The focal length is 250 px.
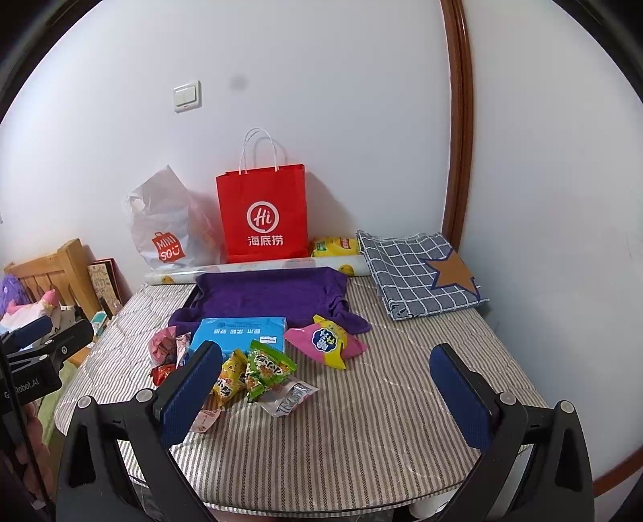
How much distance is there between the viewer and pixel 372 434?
26.1 cm

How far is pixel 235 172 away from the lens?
0.64 m

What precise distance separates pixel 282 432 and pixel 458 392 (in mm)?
282

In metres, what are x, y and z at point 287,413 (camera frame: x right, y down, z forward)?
(-0.046, 0.201, 0.281)

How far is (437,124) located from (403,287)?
510 mm

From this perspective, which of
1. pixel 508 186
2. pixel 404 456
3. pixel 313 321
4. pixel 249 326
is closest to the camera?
pixel 404 456

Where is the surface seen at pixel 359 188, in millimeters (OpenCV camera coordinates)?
(110, -215, 703)

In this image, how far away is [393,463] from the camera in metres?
0.22

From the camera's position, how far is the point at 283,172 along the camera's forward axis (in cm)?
56.2

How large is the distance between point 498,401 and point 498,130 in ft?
2.21

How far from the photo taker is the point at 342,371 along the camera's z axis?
365 mm

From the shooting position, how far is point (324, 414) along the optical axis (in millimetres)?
294

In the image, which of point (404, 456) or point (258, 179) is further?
point (258, 179)

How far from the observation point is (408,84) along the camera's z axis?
0.55 m

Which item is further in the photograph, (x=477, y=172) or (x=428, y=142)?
(x=428, y=142)

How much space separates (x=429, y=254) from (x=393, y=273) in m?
0.15

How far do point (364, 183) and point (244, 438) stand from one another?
0.68 meters

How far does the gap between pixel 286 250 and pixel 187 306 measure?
0.29m

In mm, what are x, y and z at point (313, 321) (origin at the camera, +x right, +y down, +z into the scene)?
(-15, 106, 424)

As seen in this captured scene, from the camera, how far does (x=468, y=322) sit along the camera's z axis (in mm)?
453

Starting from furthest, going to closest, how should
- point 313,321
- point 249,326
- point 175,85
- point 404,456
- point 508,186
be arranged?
point 175,85 > point 508,186 > point 313,321 > point 249,326 > point 404,456

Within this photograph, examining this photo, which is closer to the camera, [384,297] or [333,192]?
[384,297]

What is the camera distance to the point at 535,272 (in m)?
0.39
